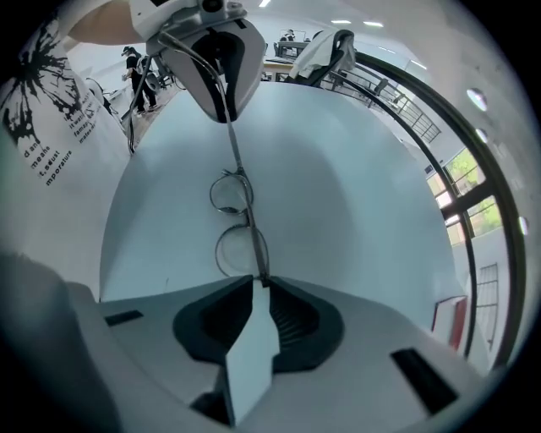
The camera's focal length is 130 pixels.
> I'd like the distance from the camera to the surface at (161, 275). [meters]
The depth is 0.116 meters.
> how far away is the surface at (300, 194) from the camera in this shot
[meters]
Its depth is about 0.168 meters.
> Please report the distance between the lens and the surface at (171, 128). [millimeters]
Roughly 211 millimeters.
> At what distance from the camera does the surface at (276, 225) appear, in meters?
It's roughly 0.149 meters from the lens.
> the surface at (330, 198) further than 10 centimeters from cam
yep
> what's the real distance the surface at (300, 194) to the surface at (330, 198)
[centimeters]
Best guess: 4.5 centimeters.
